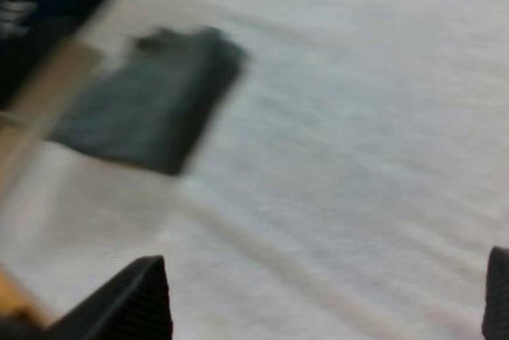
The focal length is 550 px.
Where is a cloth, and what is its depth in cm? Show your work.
Location: (145, 117)
Edge pixels: (112, 160), (185, 35)
Apparent size = sqrt((185 - 112)^2 + (160 - 35)^2) = 145 px
Physical size: about 14.5 cm
Distance = focal length * physical size / apparent size = 550 * 14.5 / 145 = 55.0 cm
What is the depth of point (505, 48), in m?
0.452
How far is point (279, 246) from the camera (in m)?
0.457
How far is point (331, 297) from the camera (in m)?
0.417
